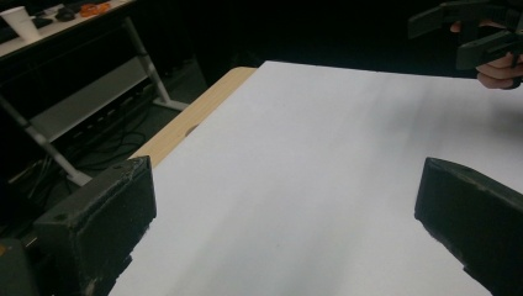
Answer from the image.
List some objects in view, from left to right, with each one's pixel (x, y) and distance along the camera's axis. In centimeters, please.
- white cup: [17, 19], 92.0 cm
- white desk: [56, 121], 146.0 cm
- black computer mouse: [64, 14], 110.6 cm
- white desk: [305, 180], 35.4 cm

